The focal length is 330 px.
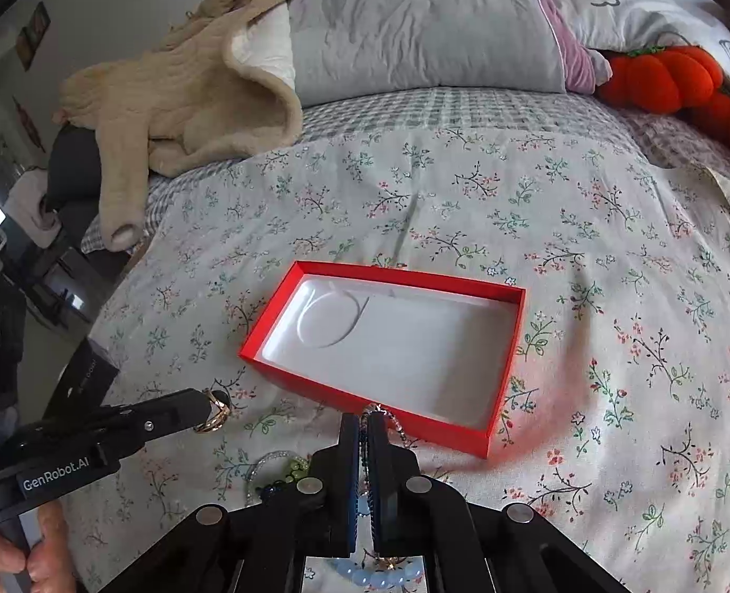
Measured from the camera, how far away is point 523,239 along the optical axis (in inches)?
11.39

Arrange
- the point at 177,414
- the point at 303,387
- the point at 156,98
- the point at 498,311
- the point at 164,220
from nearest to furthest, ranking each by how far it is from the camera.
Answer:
the point at 177,414 → the point at 498,311 → the point at 303,387 → the point at 164,220 → the point at 156,98

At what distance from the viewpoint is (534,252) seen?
0.266 meters

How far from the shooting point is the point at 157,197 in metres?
0.688

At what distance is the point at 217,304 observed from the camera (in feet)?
1.139

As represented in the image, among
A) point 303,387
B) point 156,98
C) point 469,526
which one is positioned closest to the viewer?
point 469,526

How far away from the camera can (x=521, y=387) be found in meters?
0.200

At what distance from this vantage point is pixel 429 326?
0.207 meters

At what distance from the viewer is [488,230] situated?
1.018ft

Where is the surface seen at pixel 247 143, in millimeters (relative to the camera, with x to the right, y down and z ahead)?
(-201, -272, 499)

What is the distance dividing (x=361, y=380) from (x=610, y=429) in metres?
0.175

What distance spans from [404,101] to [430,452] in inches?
23.34

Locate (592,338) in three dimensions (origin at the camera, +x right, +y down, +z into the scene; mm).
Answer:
(166, 25, 195)

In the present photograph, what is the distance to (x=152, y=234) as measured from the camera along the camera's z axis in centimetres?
68.6

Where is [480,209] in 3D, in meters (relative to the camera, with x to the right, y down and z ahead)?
(0.127, -0.100, 0.340)

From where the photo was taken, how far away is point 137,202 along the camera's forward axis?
2.267ft

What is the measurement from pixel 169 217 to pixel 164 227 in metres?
0.023

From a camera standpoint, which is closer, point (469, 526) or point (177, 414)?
point (469, 526)

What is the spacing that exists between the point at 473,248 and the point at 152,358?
0.376 m

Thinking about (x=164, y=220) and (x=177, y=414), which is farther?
(x=164, y=220)

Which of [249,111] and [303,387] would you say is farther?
[249,111]

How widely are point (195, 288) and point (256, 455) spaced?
247 mm

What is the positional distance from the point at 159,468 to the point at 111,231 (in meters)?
0.711
